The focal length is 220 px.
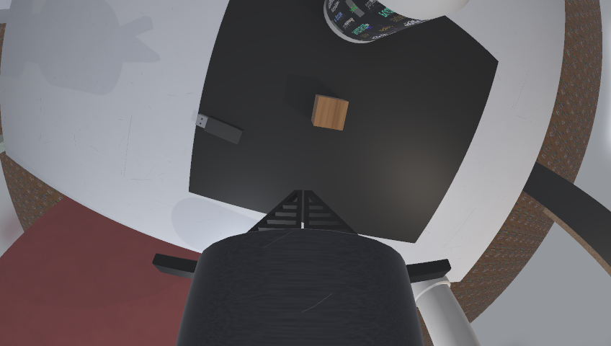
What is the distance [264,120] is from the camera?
21.7 centimetres

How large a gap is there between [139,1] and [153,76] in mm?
102

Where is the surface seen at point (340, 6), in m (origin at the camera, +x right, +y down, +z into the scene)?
(0.025, -0.121, 0.126)

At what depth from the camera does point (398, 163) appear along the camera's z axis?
246 millimetres

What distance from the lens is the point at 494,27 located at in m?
0.171

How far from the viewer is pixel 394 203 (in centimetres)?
26.9

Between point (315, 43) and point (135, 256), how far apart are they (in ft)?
2.217

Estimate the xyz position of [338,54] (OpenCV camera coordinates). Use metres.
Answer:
(0.032, -0.117, 0.194)

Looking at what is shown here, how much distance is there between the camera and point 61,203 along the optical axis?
440 millimetres

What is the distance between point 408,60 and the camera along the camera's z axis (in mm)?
197

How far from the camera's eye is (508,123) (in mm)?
230

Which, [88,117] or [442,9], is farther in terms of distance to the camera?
[88,117]

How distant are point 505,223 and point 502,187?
7.729ft

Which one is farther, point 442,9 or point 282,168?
point 282,168

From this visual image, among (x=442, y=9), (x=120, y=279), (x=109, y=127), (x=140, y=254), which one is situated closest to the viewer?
(x=442, y=9)

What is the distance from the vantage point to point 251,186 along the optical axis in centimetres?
24.7

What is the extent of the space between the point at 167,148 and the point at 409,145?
28.4 centimetres
